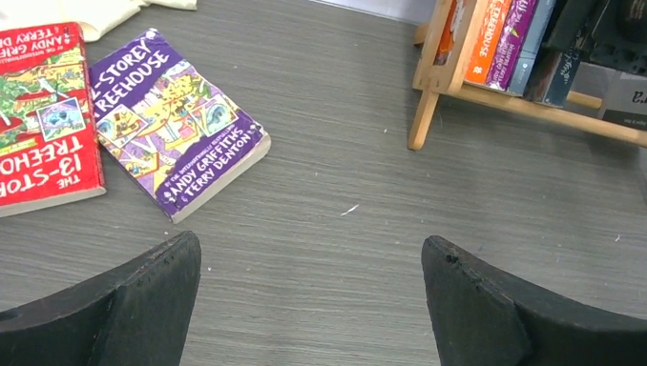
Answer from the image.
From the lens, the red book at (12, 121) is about 38.6 cm away.
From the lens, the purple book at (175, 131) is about 42.5 cm away.
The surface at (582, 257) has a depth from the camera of 48.5 cm.
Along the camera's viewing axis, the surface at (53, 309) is 7.9 cm out.
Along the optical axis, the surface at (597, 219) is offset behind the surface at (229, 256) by 12.2 cm.
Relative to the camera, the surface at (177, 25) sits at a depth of 52.9 cm.
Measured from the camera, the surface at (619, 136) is 47.9 cm away.
